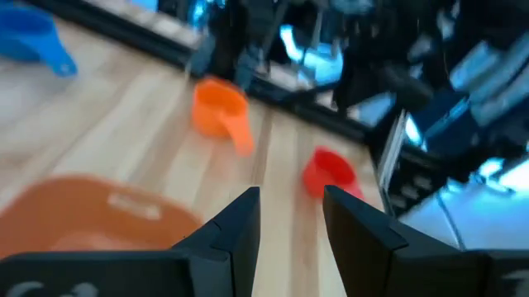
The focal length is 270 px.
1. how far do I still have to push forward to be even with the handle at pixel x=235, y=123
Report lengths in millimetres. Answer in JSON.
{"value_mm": 288}
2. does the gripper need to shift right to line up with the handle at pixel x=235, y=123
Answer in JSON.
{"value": false}
